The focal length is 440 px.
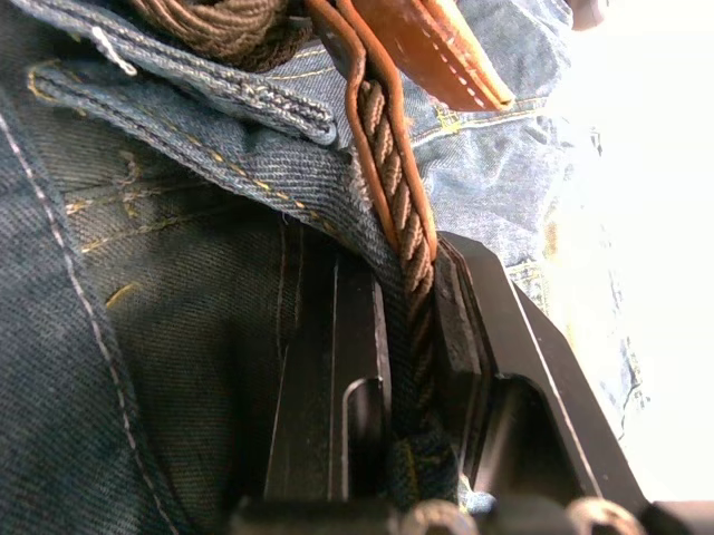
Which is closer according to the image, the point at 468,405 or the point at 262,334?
the point at 468,405

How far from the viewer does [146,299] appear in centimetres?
8.0

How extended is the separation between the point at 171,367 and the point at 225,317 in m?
0.01

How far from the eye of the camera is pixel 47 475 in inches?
2.48

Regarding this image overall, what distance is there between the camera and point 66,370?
67 mm

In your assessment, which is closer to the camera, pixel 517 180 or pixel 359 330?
pixel 359 330

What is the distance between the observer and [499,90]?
7.7cm

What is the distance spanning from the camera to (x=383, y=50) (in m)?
0.07

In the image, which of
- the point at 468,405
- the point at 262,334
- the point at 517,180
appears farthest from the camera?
the point at 517,180

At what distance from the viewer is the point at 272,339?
0.09 metres

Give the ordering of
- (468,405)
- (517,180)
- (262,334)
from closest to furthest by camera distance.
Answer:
(468,405), (262,334), (517,180)

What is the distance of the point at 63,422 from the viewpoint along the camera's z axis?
0.07 meters

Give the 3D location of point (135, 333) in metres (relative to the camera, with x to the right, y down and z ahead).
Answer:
(-0.039, 0.012, 0.078)

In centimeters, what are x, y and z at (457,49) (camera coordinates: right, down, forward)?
(1.7, -3.6, 7.3)

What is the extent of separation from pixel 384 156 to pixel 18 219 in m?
0.06

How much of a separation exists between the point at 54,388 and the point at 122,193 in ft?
0.12

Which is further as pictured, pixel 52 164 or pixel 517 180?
pixel 517 180

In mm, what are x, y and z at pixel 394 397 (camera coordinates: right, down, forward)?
(6, 21, 70)

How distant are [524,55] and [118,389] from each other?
253 mm

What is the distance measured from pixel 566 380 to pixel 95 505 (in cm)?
7.2

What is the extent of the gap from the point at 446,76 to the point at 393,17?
0.01 metres

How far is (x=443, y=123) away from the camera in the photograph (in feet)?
0.58

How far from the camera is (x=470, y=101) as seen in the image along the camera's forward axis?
78 mm
